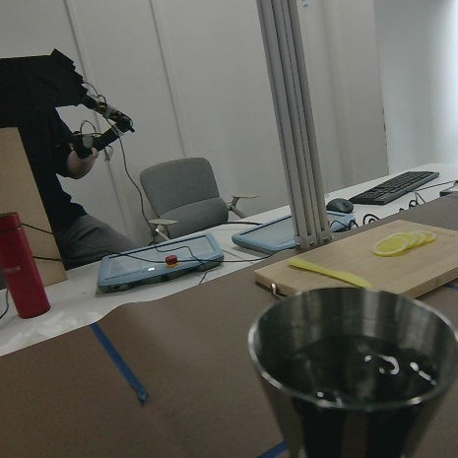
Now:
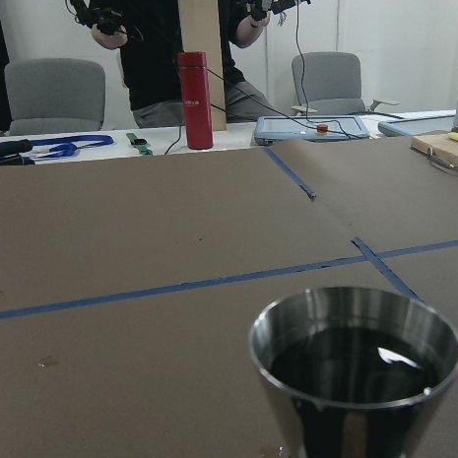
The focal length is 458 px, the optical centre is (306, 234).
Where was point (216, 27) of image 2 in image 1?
[29, 178]
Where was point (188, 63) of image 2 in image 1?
[0, 228]
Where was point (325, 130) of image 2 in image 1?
[175, 261]
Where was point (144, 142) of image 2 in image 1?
out of view
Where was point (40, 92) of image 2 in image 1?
out of view
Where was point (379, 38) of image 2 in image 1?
[224, 138]
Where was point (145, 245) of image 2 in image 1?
out of view
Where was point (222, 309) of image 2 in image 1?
out of view
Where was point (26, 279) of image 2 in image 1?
out of view
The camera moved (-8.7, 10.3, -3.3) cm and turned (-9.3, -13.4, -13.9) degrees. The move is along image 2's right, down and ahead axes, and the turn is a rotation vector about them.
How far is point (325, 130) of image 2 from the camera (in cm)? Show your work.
Match in image 1: (175, 261)
Lens distortion: small
Corrected for the turn = (175, 261) rotated by (9.3, 13.4, 13.9) degrees = (290, 169)
Disparity in y = 169 - 130 = 39 px
Pixels from centre = 169 - 234 = -65 px
Depth = (focal length * move down - pixels from centre * move ahead) / disparity = (458 * 10.3 - (-65) * (-3.3)) / 39 = (4717.4 - 214.5) / 39 = 4502.9 / 39 = 115.5 cm
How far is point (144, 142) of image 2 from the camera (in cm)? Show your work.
Match in image 1: out of view, so can't triangulate
Depth by eye: about 116.3 cm
